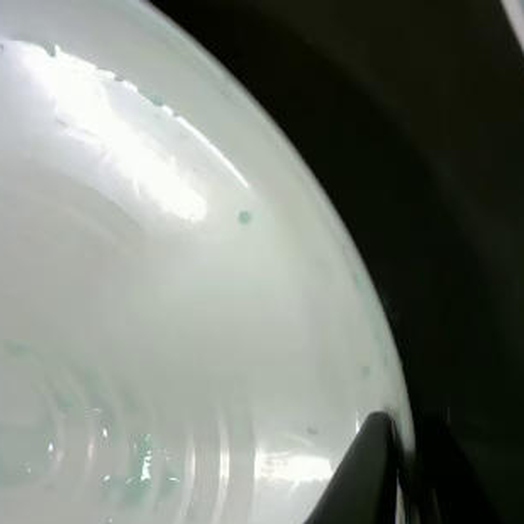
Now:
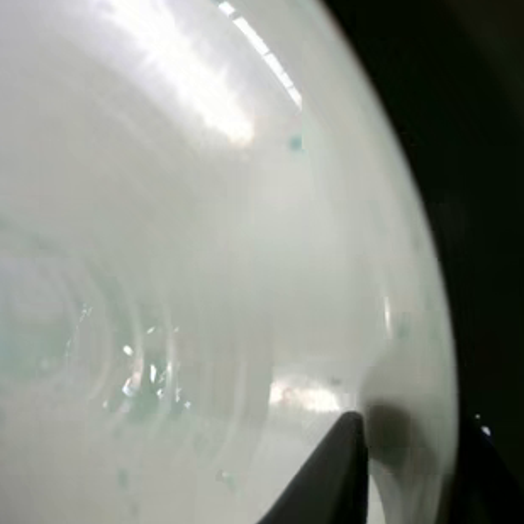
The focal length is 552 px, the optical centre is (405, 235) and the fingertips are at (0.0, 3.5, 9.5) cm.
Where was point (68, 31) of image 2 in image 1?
[27, 149]
